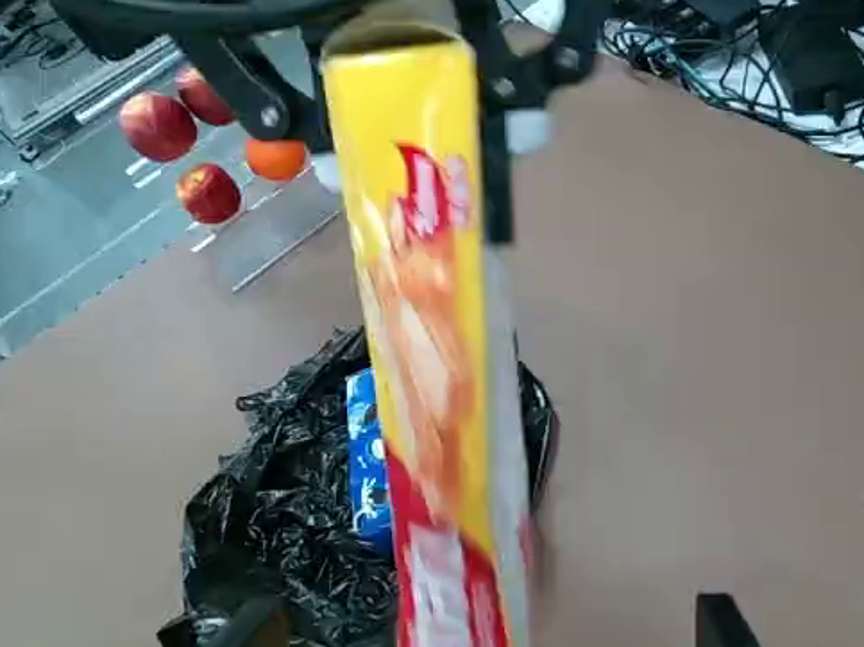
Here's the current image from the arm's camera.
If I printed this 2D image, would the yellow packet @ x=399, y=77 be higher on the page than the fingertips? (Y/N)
Y
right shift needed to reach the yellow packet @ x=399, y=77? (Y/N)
N
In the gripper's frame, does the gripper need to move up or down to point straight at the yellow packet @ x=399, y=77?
up
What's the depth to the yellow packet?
approximately 0.176 meters
